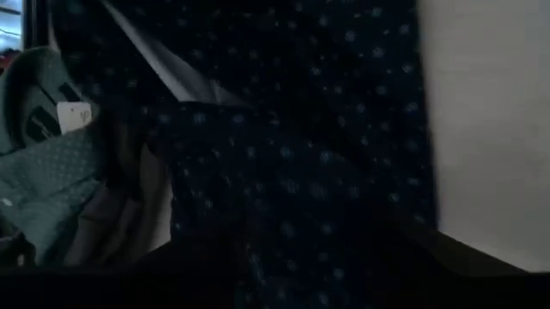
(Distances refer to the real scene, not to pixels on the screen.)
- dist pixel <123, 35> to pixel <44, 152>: 15.7 centimeters
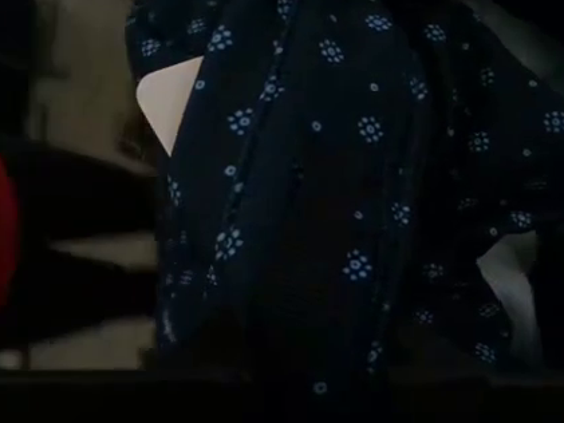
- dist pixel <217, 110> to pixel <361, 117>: 3.6 centimeters
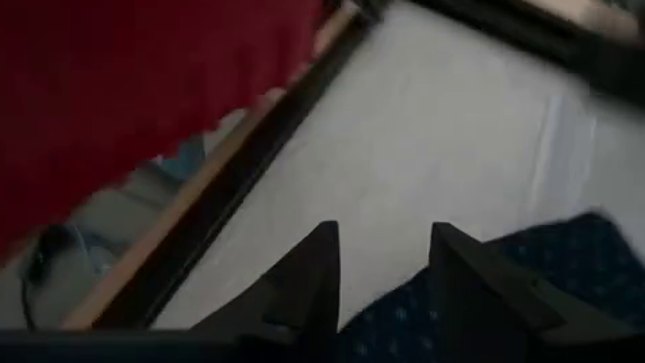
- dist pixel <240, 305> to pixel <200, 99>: 19.7 centimeters
